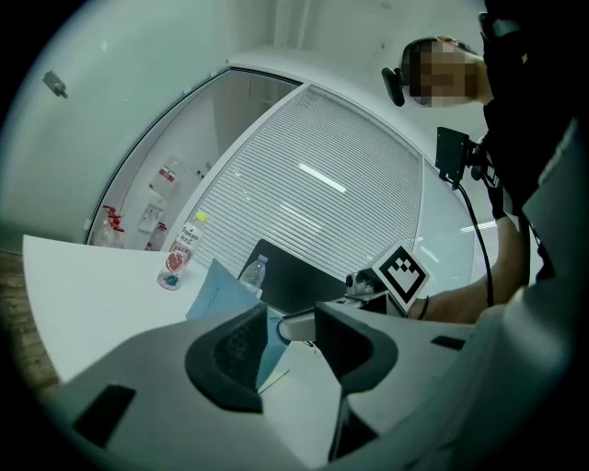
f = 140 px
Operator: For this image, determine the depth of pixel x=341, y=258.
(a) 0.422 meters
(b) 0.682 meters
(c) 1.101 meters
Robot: (b)
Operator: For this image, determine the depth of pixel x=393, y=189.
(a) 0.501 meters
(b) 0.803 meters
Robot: (b)
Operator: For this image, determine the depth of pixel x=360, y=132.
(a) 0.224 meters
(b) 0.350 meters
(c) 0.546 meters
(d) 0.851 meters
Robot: (d)
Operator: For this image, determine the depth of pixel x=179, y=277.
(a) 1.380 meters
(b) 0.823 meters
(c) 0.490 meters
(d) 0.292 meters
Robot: (d)
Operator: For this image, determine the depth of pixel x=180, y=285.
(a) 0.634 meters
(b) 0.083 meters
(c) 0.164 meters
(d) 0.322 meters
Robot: (d)
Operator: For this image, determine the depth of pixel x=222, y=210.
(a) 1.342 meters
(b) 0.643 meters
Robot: (b)
